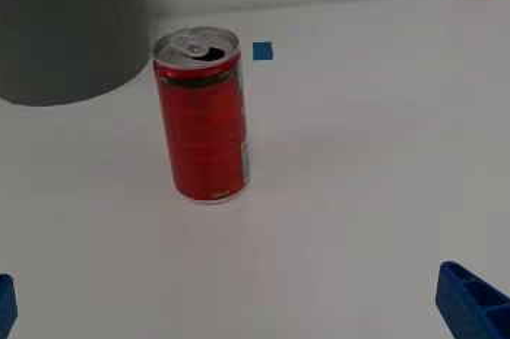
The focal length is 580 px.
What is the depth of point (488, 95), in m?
0.452
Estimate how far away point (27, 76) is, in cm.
48.2
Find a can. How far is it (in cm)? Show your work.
Pixel: (202, 116)
Edge pixels: (193, 28), (210, 200)
Size in the image = √((210 - 193)² + (200 - 28)²) = 173 px
Real size ≈ 10.8 cm
Distance = focal length × real size / size in the image = 580 × 10.8 / 173 = 36.2 cm
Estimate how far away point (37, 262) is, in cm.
34.0
